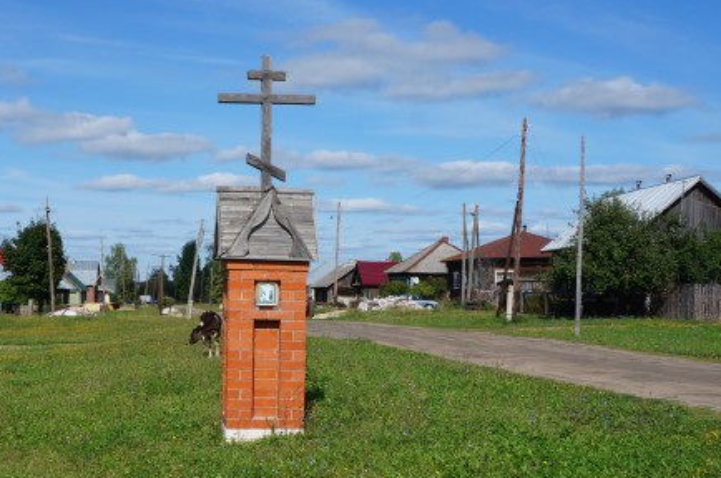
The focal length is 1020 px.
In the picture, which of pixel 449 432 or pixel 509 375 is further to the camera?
pixel 509 375

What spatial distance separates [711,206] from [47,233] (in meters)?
46.4

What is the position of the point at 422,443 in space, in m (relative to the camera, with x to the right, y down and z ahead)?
(0.65, 2.19, 10.94)

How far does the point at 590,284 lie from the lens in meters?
44.6

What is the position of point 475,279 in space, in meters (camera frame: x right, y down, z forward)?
(7.87, 2.87, 72.06)

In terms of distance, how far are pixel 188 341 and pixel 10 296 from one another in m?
53.0

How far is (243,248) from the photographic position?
12.2 m

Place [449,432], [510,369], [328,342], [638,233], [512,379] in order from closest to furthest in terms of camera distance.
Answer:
[449,432] → [512,379] → [510,369] → [328,342] → [638,233]

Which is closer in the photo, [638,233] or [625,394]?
[625,394]

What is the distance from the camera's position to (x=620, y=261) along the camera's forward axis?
4423cm

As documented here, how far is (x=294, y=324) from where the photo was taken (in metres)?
12.3

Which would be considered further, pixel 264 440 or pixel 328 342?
pixel 328 342

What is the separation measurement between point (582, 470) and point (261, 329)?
450 cm

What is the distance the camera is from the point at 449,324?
141ft

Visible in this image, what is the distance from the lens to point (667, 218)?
157ft

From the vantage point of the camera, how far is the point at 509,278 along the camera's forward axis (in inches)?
1978

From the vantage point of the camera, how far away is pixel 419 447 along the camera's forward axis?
35.3 ft

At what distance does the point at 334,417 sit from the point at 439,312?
1713 inches

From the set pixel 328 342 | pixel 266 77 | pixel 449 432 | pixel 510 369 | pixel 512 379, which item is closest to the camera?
pixel 449 432

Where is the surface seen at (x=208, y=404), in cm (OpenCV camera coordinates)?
(-217, 236, 1435)

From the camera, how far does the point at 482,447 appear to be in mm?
10366

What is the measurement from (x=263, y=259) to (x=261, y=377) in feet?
4.66

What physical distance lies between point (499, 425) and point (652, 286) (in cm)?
3464
